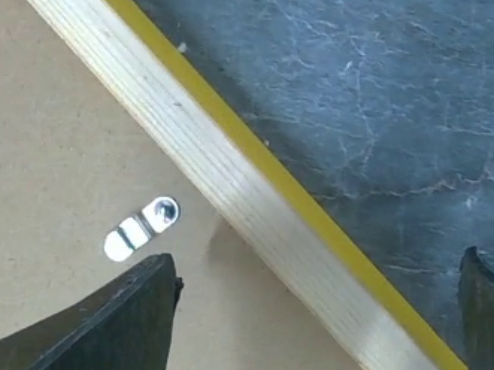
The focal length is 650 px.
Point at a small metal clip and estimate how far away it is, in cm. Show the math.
Position in the image: (155, 218)
Edges: (106, 253), (175, 201)
Size in pixels = sqrt((175 - 106)^2 + (253 - 201)^2) = 86 px
True size ≈ 2.5 cm
Depth = focal length * true size / size in pixels = 650 * 2.5 / 86 = 18.9 cm
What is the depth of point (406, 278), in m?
0.171
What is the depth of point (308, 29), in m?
0.166
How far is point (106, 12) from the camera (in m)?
0.158
